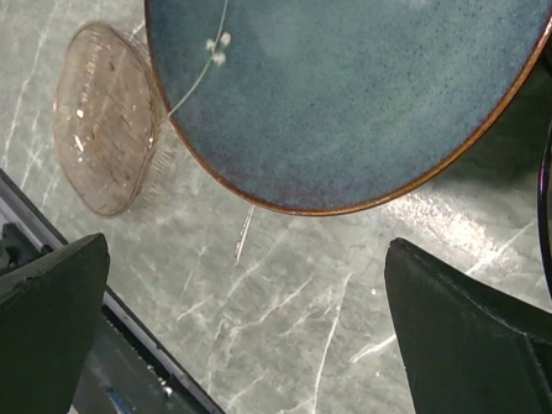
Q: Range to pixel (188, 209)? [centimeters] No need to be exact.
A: 35 centimeters, roughly.
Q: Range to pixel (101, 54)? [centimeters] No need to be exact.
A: 39 centimeters, roughly.
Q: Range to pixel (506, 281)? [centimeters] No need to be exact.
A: 21 centimeters, roughly.
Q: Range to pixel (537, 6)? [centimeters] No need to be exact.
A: 15 centimeters, roughly.
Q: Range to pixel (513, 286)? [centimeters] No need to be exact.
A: 21 centimeters, roughly.
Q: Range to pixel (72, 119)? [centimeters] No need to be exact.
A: 42 centimeters, roughly.
